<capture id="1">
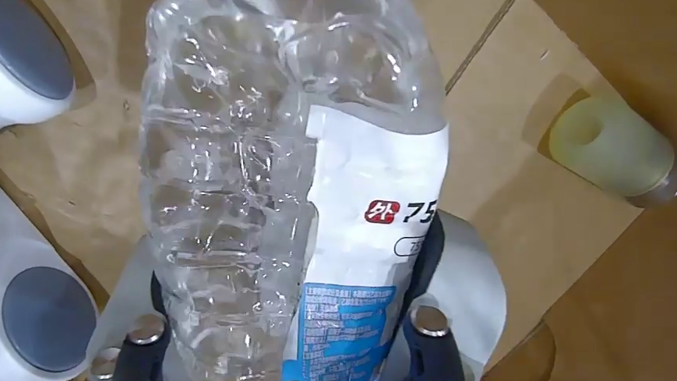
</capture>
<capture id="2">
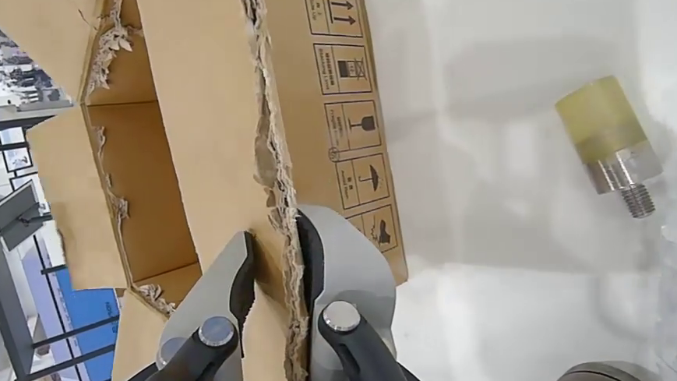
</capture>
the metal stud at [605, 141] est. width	2.7 centimeters.
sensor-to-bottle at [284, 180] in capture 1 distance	7.9 centimeters.
